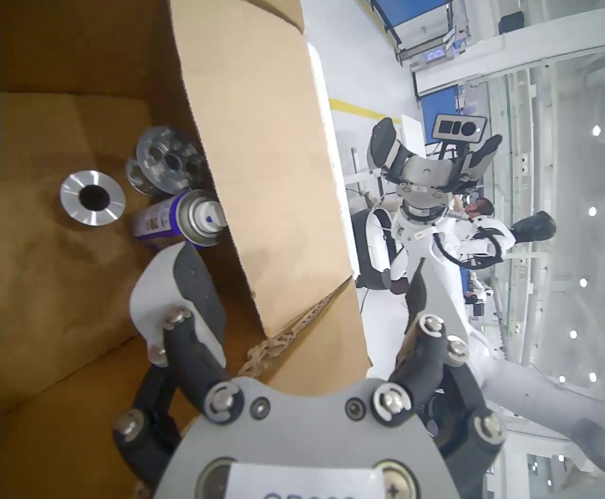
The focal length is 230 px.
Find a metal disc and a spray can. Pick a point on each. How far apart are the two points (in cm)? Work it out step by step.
Metal disc: at (91, 196), depth: about 15.2 cm
Spray can: at (192, 215), depth: about 15.5 cm
Gap in the image plane: about 7.5 cm
Depth gap = 15.5 - 15.2 = 0.3 cm
Total distance = sqrt(gap in the image plane^2 + depth gap^2) = sqrt(7.5^2 + 0.3^2) = 7.5 cm
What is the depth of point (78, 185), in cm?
14.1
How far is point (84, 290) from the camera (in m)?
0.178
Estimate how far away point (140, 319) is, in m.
0.073
